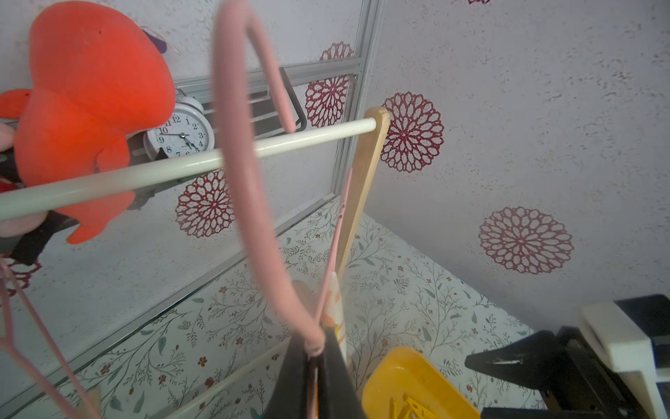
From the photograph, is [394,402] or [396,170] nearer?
[394,402]

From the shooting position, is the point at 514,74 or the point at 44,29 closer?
the point at 44,29

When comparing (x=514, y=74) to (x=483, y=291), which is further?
(x=483, y=291)

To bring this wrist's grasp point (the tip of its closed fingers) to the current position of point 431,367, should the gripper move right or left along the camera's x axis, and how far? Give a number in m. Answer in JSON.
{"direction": "right", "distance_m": 0.216}

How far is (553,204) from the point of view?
19.56 inches

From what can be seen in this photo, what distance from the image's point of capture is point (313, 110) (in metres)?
0.617

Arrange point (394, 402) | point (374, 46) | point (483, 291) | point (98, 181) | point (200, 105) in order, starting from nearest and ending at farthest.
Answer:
1. point (98, 181)
2. point (200, 105)
3. point (394, 402)
4. point (374, 46)
5. point (483, 291)

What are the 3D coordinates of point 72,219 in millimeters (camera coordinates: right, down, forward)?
(-254, 11, 240)

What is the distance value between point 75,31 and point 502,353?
0.485m

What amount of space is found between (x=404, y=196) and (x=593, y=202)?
392mm

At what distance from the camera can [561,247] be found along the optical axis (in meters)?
0.514

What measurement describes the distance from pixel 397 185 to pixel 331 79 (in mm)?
358

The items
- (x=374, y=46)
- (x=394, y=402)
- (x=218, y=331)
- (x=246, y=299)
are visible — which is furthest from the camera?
(x=374, y=46)

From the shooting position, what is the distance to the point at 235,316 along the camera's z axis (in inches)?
20.74

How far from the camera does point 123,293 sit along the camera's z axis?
471 mm

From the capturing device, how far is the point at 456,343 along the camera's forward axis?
541mm

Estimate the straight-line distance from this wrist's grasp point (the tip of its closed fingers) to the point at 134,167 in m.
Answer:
0.146

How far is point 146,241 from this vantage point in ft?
1.482

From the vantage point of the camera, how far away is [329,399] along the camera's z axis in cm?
6.3

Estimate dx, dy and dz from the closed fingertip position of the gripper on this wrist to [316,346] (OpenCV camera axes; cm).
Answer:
(-0.1, -0.7, -1.7)

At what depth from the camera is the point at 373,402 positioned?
443mm

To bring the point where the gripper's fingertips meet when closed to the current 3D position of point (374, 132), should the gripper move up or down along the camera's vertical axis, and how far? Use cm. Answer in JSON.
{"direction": "up", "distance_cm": 12.2}

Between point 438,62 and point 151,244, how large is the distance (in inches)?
28.41

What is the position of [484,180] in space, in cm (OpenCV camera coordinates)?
(40.5, -6.1, 57.1)

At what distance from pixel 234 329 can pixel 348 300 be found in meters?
0.269

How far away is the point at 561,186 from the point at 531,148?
0.307ft

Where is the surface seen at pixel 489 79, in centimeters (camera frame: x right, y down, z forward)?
(35.9, -25.1, 49.0)
